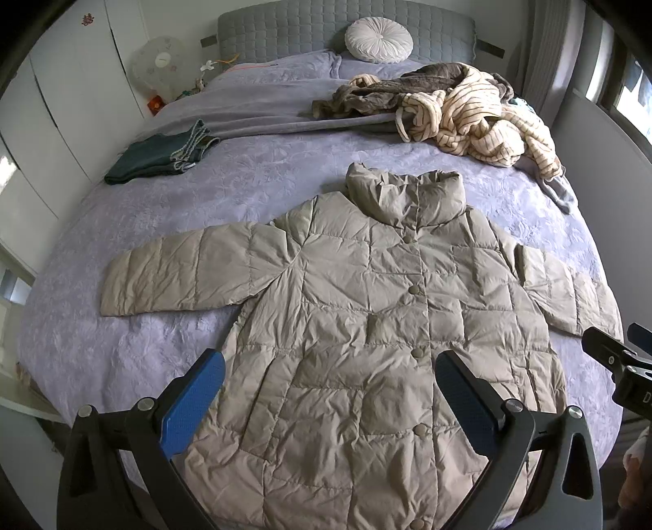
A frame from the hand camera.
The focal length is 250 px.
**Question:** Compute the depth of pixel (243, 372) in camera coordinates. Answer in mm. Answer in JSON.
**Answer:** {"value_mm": 310}

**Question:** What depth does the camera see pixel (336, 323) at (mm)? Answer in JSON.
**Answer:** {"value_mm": 347}

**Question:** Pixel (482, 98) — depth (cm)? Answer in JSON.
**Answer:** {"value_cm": 46.7}

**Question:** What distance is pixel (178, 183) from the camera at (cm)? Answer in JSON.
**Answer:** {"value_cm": 55.2}

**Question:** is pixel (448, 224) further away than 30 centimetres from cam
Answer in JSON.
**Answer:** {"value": true}

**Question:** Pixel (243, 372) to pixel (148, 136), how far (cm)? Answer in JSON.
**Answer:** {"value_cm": 99.4}

